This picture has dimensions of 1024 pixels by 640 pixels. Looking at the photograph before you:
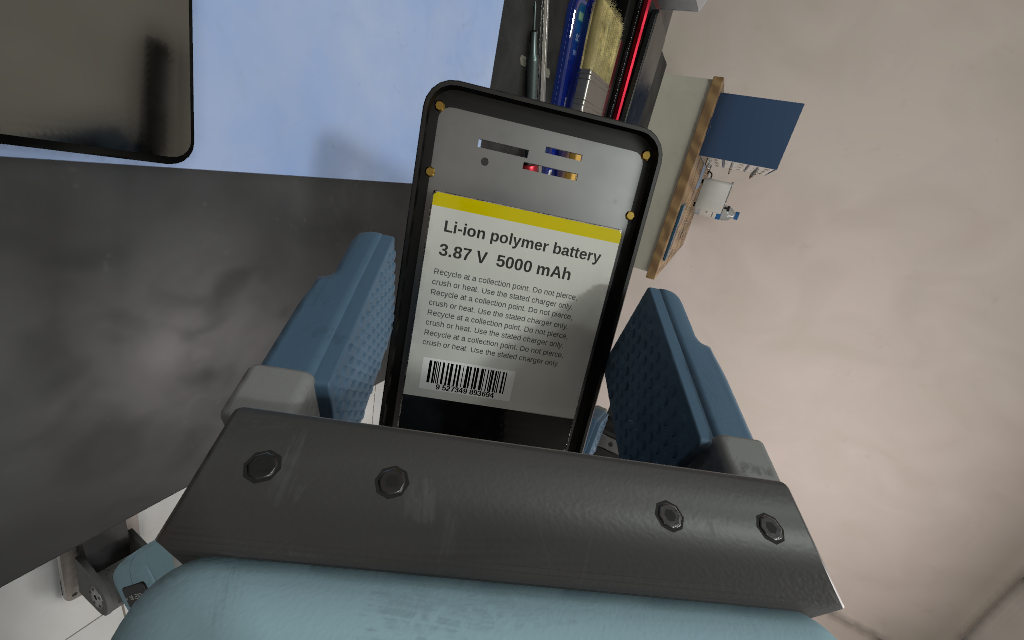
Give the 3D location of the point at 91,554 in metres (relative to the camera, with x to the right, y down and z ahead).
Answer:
(-0.840, 0.468, 0.815)

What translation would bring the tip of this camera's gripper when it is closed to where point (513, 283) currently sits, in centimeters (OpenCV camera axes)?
(0.0, -0.8, 0.2)

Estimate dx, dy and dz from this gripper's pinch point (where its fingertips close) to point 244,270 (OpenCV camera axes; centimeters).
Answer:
(-11.1, -1.7, 3.7)

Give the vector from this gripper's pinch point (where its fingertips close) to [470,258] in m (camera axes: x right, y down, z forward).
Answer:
(-0.014, -0.016, -0.001)

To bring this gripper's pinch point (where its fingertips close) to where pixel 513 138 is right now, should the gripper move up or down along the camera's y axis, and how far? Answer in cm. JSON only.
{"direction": "up", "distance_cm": 5.3}

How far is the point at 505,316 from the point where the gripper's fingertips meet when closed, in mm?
6

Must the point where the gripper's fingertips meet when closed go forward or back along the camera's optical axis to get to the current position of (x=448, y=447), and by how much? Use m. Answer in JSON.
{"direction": "back", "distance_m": 0.067}

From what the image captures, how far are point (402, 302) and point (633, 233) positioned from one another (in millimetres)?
81

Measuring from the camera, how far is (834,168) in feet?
5.88

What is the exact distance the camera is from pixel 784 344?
2.05 meters

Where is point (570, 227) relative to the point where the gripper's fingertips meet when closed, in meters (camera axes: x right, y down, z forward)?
(0.018, -0.026, -0.001)

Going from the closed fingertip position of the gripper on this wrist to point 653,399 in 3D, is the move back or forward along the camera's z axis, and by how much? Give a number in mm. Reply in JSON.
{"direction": "back", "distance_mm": 23}

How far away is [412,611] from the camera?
49mm

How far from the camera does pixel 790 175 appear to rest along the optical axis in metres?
1.87

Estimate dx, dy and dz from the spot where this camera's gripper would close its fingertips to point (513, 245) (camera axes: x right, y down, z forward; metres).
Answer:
(0.000, -0.020, -0.001)

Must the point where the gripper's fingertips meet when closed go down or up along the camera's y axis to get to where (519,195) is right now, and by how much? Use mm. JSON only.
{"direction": "up", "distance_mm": 36}

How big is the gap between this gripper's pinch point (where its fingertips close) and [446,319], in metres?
0.02

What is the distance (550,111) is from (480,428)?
0.11 metres

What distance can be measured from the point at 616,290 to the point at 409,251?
7.1 centimetres

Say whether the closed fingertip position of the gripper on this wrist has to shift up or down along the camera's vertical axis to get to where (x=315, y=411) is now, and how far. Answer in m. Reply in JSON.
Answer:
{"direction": "down", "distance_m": 0.022}
